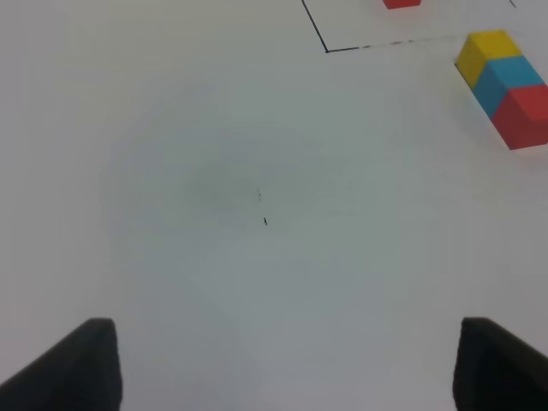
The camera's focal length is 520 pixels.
lateral and vertical TCP move to the cyan-blue block at pixel (503, 74) (cm): right by 19.8; up by 0.2
Cam-frame fingertip up/down to face the yellow block at pixel (484, 46): up
the red cube at pixel (520, 119) horizontal offset from tool tip (cm): right by 20.6
required lateral move for the yellow block at pixel (484, 46): right
end effector to the red cube at pixel (520, 119) axial (cm): 34.1
approach-axis distance from the fingertips to the cyan-blue block at pixel (503, 74) (cm): 37.3
